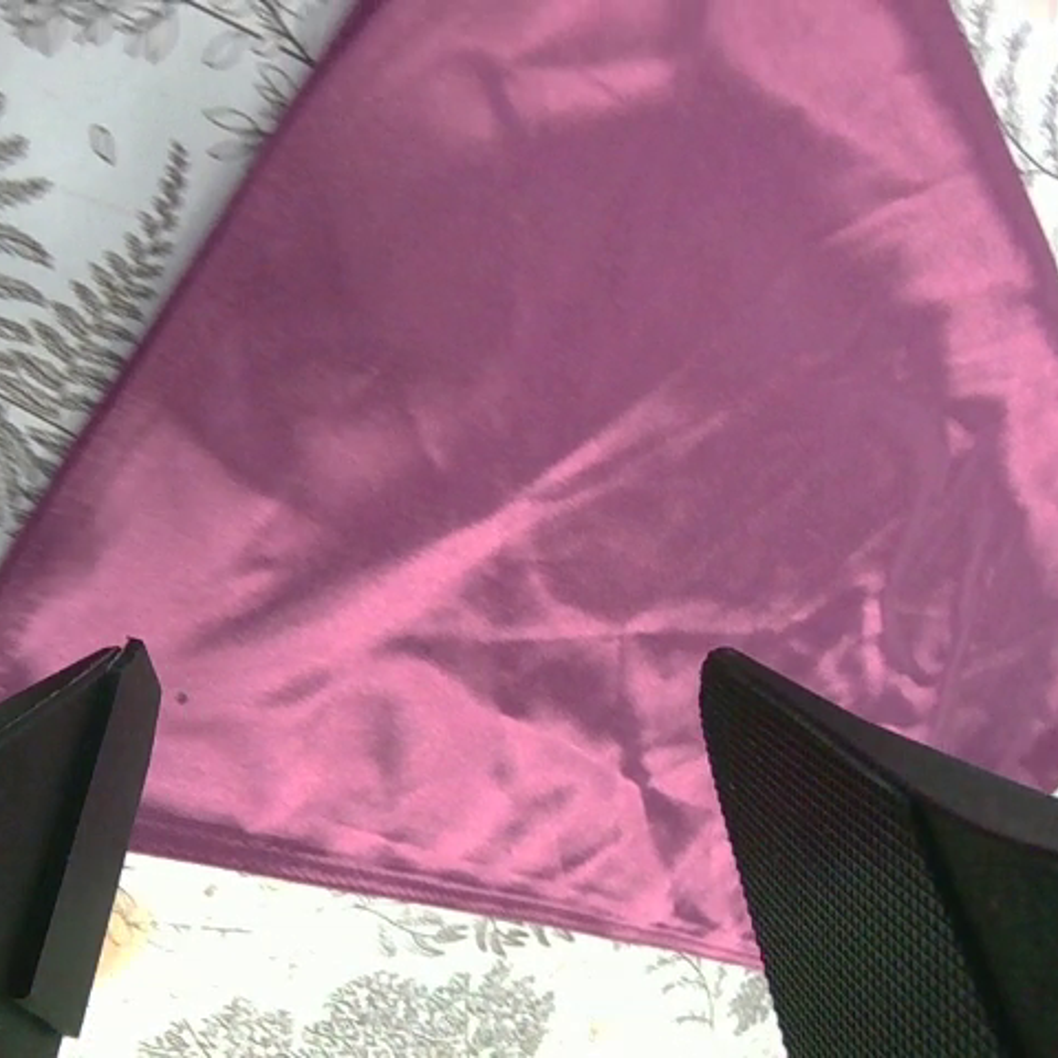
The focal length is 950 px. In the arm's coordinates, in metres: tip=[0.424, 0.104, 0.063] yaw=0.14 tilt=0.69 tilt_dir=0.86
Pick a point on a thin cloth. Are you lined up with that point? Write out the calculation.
Thin cloth: at (607, 391)
Going straight down, the gripper lands at: (297, 550)
Offset right in the picture ≈ 0.076 m
Offset up in the picture ≈ 0.021 m
Picture right, in the arm's axes = (cos(yaw), sin(yaw)) = (cos(0.14), sin(0.14)) = (0.990, 0.140)
Picture up, in the arm's axes = (-sin(yaw), cos(yaw)) = (-0.140, 0.990)
Move = offset right × picture right + offset up × picture up = 0.076 × (0.990, 0.140) + 0.021 × (-0.140, 0.990) = (0.072, 0.031) m
Goal = tip + move = (0.424, 0.104) + (0.072, 0.031) = (0.496, 0.135) m
Length of the move = √(0.072² + 0.031²) = 0.078 m
Lined up (within 0.02 m)? 0.078 ≥ 0.02, so no
